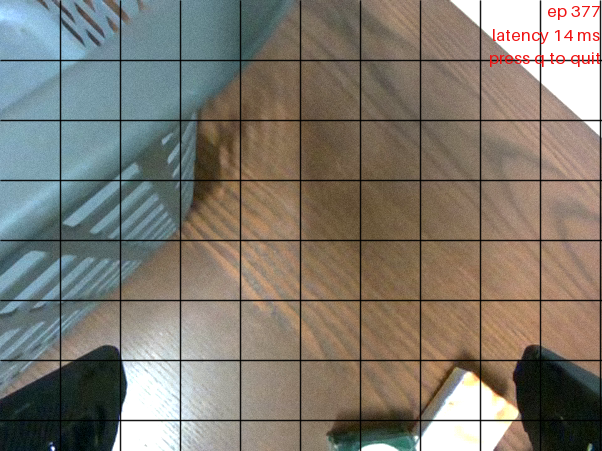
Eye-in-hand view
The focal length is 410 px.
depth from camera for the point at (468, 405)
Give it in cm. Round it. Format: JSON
{"answer_cm": 31}

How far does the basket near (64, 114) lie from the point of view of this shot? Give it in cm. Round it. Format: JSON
{"answer_cm": 8}

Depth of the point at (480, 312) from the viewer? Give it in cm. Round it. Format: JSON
{"answer_cm": 35}

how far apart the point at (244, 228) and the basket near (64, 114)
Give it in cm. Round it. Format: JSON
{"answer_cm": 26}

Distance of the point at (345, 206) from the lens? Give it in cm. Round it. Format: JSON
{"answer_cm": 35}

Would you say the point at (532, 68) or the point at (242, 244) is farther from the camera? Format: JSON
{"answer": "point at (532, 68)"}

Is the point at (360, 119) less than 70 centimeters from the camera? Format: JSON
{"answer": true}

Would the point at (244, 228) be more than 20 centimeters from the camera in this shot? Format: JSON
{"answer": true}

